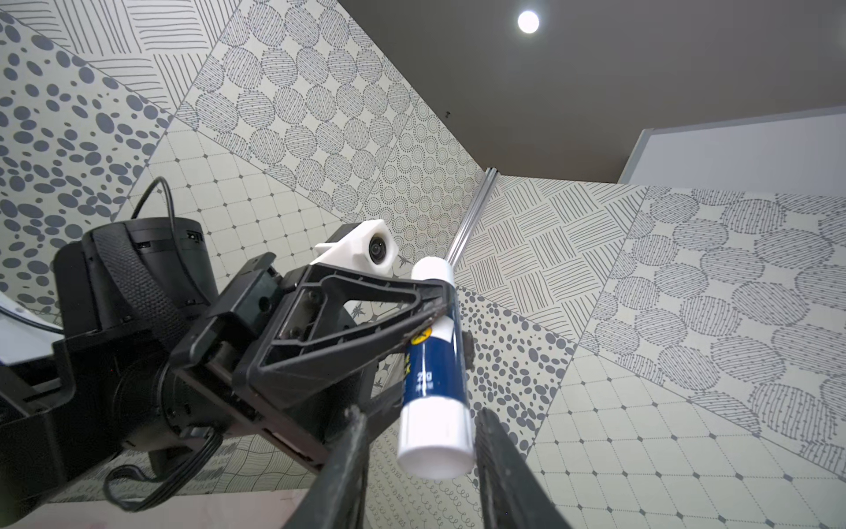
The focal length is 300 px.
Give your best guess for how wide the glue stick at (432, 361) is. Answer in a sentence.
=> The glue stick at (432, 361) is approximately 21 millimetres in width.
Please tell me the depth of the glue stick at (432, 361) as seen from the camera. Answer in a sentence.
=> The z-distance from the camera to the glue stick at (432, 361) is 107 millimetres.
